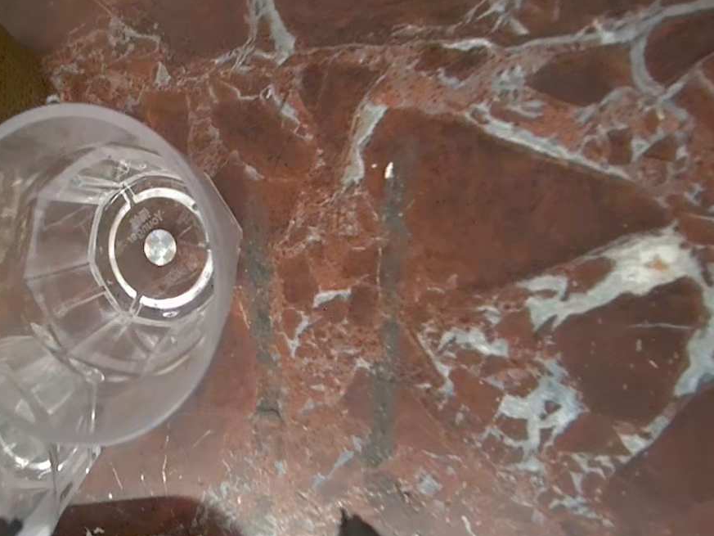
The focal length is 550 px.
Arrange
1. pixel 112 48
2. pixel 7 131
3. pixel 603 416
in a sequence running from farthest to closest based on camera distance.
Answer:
pixel 603 416 > pixel 112 48 > pixel 7 131

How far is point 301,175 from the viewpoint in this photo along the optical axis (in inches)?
8.55

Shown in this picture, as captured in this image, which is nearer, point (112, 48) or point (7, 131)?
point (7, 131)

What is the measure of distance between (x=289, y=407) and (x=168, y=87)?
130 mm

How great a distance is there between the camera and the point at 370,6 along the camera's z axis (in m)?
0.212

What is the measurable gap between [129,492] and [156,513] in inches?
0.56

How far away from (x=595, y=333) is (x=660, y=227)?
3.9 centimetres

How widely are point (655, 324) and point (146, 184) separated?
7.29 inches

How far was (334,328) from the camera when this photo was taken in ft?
0.736

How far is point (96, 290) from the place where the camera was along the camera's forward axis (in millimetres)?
211

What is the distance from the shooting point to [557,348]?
229mm

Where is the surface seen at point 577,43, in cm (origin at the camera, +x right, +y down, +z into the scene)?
(7.0, -7.2, 21.8)

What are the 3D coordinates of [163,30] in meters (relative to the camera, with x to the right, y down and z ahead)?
(-0.076, -0.090, 0.207)

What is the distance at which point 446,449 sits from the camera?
0.760ft

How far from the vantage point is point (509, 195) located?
0.222 meters

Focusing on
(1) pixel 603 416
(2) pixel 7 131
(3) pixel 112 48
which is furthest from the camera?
(1) pixel 603 416

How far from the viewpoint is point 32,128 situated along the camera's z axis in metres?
0.129

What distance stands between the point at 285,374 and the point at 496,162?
106mm

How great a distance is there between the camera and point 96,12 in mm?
204

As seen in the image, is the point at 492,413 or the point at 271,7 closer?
the point at 271,7

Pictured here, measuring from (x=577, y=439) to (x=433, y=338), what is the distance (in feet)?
0.184

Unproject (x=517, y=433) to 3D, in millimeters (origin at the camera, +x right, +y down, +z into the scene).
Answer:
(52, 54, 232)
